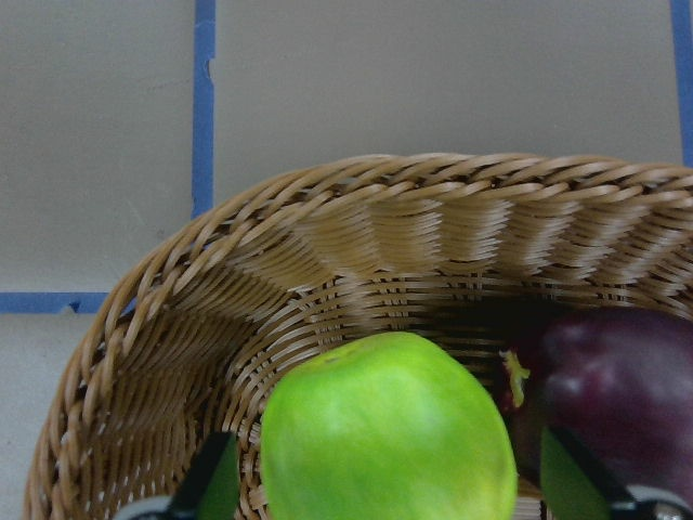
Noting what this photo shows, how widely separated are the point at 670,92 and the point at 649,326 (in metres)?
0.144

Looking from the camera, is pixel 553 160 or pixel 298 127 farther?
pixel 298 127

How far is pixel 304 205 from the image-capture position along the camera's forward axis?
0.163m

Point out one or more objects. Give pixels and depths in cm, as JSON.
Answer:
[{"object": "dark maroon apple", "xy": [628, 379], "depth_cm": 15.6}, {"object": "lime green apple", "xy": [386, 433], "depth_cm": 14.6}, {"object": "wicker basket", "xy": [433, 216], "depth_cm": 17.9}]

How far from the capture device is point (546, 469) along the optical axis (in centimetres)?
14.2

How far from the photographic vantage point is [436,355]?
0.165 meters

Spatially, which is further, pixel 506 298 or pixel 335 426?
pixel 506 298

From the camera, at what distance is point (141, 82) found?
240 millimetres

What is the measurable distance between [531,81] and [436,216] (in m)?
0.112

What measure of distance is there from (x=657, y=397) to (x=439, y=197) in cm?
9.1

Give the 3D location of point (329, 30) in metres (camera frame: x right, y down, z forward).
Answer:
(-0.009, -0.112, 0.243)

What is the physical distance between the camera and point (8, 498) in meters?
0.227

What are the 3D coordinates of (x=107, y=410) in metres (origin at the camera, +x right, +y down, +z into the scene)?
(-0.079, 0.049, 0.165)

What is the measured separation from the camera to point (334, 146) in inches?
9.45

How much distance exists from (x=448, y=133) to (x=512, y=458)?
0.486 ft

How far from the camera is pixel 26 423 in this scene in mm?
230

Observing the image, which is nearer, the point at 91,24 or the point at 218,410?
the point at 218,410

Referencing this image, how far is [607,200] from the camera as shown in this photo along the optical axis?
6.55 inches
